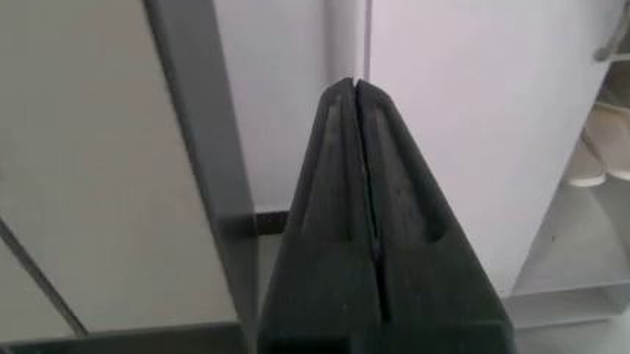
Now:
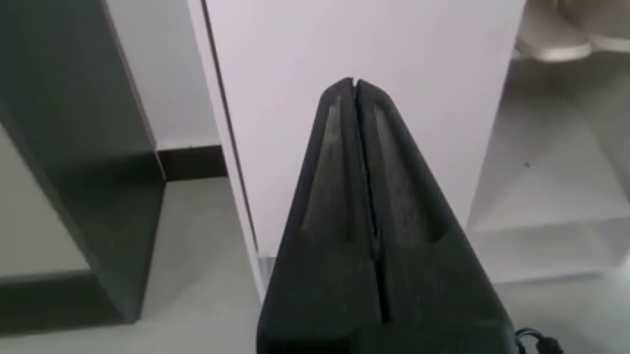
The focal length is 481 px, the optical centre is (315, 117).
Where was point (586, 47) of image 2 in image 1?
[602, 177]
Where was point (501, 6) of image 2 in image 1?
[549, 172]
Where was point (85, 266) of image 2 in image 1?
[235, 315]
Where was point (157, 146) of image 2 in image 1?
[255, 209]
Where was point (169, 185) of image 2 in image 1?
[260, 238]
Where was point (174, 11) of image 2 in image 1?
[286, 118]
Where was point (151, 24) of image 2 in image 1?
[268, 127]
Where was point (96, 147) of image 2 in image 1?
[238, 229]
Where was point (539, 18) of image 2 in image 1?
hidden
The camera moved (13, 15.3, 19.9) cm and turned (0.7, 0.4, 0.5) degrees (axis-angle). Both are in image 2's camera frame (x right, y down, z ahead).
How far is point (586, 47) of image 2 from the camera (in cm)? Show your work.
In image 1: (602, 177)
Lens distortion: small
With the camera's turn undone = (602, 177) rotated by (-0.7, -0.4, -0.5) degrees = (598, 180)
Disparity in y = 180 - 47 = 133 px
Pixels from centre = 180 - 117 = 63 px
Depth = (focal length × move down - pixels from centre × move ahead) / disparity = (481 × 15.3 - 63 × 19.9) / 133 = (7359.3 - 1253.7) / 133 = 6105.6 / 133 = 45.9 cm
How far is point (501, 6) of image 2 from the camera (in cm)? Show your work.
In image 1: (549, 172)
Lens distortion: small
With the camera's turn undone = (549, 172) rotated by (-0.7, -0.4, -0.5) degrees = (546, 176)
Disparity in y = 176 - 6 = 170 px
Pixels from centre = 176 - 117 = 59 px
Depth = (focal length × move down - pixels from centre × move ahead) / disparity = (481 × 15.3 - 59 × 19.9) / 170 = (7359.3 - 1174.1) / 170 = 6185.2 / 170 = 36.4 cm
